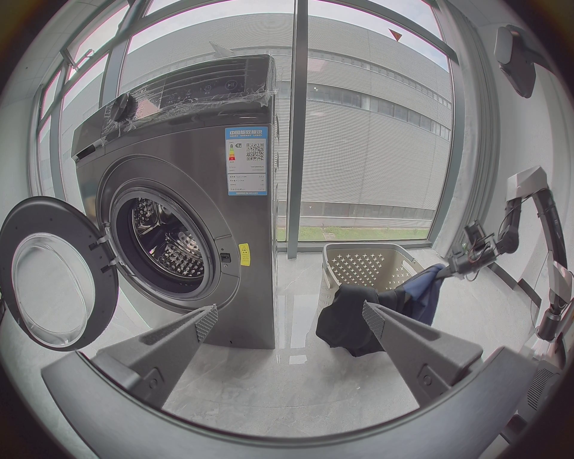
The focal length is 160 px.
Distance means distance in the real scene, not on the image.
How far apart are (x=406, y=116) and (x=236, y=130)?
1328 millimetres

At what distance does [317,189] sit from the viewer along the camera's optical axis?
104.3 cm

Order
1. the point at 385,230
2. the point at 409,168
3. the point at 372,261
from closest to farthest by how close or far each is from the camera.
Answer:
the point at 372,261, the point at 409,168, the point at 385,230

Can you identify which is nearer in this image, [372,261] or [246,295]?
[246,295]

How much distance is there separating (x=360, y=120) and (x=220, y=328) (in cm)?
133.2

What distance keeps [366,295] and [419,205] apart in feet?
4.380

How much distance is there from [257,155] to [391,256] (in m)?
0.696

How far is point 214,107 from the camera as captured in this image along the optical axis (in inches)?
7.24

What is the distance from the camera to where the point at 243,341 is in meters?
0.478

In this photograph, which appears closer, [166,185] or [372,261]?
[166,185]

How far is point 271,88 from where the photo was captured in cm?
18.3

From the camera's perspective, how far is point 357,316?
37.3cm

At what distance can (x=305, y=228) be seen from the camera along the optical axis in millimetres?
1175

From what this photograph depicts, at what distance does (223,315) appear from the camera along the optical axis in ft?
1.316

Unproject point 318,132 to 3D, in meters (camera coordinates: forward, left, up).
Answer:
(0.869, -0.202, 0.610)

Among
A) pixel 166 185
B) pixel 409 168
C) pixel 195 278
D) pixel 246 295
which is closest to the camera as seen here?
pixel 166 185

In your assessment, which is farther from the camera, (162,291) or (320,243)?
(320,243)

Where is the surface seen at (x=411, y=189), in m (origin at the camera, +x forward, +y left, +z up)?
(1.074, -1.054, 0.341)

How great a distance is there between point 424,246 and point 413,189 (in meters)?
0.636

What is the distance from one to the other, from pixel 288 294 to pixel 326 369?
42.2cm

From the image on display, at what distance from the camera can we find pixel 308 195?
41.80 inches

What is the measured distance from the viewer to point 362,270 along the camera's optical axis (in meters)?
0.667

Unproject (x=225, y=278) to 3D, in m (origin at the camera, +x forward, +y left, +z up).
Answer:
(0.343, 0.144, -0.117)
